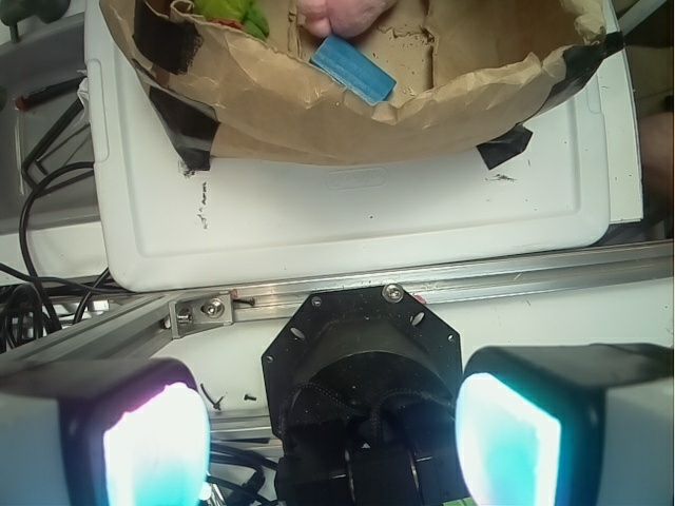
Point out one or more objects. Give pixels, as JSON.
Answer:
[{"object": "pink bunny", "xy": [344, 13]}, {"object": "paper bag", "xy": [316, 116]}, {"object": "metal rail", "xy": [422, 290]}, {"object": "blue block", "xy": [353, 67]}]

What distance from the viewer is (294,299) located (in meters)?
0.28

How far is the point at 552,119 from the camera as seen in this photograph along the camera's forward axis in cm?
27.9
